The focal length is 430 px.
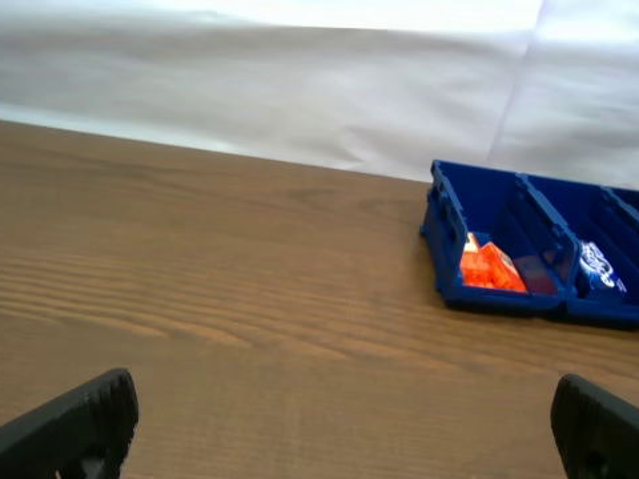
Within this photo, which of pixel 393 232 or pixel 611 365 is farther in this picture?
pixel 393 232

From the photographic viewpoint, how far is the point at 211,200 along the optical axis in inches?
19.41

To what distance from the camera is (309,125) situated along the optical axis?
574 millimetres

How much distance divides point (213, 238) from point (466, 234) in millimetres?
240

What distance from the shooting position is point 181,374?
0.293 metres

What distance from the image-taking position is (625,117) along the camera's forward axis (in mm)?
538

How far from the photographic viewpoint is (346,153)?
0.590 m

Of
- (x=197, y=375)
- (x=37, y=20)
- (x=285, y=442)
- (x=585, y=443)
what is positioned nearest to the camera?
(x=585, y=443)

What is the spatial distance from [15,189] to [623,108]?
72.0 centimetres

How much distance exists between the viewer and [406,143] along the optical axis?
57.4cm

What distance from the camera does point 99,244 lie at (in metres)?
0.401

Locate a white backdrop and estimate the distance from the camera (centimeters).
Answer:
[253, 80], 55.0 centimeters

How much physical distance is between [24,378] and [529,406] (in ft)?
1.110

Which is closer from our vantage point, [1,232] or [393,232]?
[1,232]

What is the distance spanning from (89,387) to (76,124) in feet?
2.022

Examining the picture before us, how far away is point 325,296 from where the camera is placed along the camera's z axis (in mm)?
378

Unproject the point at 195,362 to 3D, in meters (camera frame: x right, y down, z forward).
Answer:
(-0.086, 0.085, 0.302)

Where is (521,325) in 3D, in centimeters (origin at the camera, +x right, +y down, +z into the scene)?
(17.9, 7.6, 37.4)
